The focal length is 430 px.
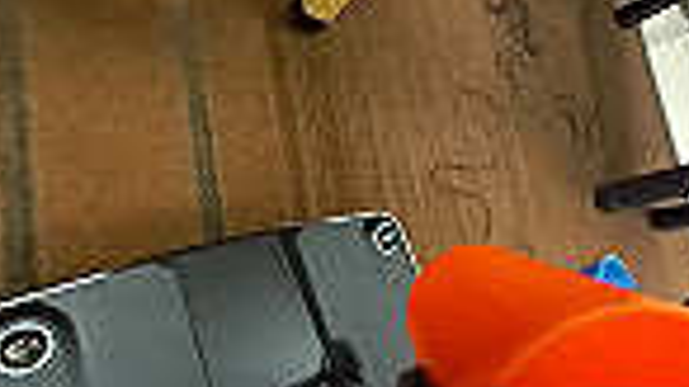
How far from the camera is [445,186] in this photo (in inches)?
53.14

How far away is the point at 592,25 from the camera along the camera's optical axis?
2.351 metres

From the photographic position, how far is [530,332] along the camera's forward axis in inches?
4.87

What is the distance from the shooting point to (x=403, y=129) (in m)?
1.294

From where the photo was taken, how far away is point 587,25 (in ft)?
7.598

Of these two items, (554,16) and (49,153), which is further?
(554,16)

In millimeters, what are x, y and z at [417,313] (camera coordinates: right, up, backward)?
(31, -51, -181)

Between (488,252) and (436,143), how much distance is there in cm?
122.0

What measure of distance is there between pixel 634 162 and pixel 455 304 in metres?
2.648

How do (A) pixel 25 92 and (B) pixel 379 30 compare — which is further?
(B) pixel 379 30

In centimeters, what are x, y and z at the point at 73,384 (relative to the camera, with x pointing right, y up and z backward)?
(-30.2, -21.3, -48.2)

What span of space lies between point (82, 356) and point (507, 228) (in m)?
1.319

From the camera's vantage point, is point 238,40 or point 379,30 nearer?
point 238,40

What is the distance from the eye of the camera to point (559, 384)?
0.402ft

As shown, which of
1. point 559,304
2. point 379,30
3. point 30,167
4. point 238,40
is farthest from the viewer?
point 379,30

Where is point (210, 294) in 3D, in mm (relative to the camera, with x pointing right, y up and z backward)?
(-196, -149, -630)

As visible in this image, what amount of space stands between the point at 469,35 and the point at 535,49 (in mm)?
481

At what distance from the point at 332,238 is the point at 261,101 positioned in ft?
1.511

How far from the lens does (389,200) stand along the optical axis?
1196mm

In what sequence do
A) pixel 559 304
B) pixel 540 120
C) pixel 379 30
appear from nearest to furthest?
pixel 559 304
pixel 379 30
pixel 540 120

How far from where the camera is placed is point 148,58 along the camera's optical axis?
2.969 ft

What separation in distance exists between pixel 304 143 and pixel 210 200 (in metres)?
0.284

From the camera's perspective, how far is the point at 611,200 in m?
1.882
